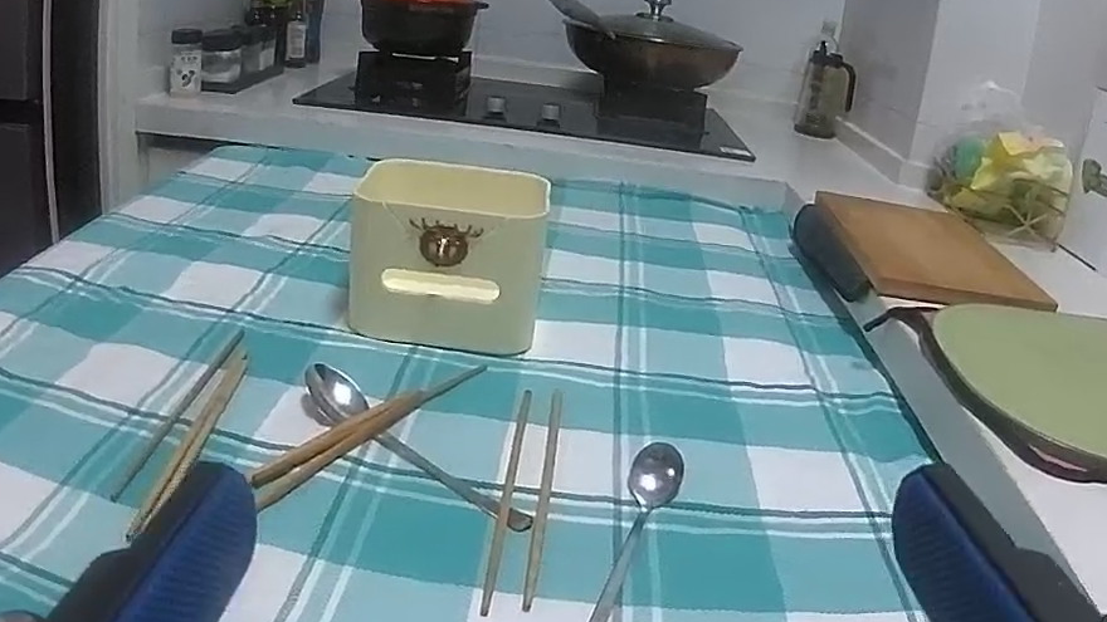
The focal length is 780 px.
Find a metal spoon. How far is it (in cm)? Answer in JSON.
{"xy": [657, 470], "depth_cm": 48.7}
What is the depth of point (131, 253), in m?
0.71
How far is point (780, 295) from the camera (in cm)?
84.1
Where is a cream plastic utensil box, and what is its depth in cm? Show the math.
Location: (447, 244)
Edge pixels: (351, 246), (542, 266)
Apparent span = sqrt((542 - 351)^2 + (266 - 246)^2) = 192 px
True span: about 15.7 cm
Depth = focal length * true span / apparent span = 780 * 15.7 / 192 = 63.8 cm
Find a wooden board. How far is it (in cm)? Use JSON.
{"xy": [922, 255], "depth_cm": 79.0}
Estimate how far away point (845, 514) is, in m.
0.48
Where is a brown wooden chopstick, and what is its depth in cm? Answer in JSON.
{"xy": [537, 528], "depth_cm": 44.2}
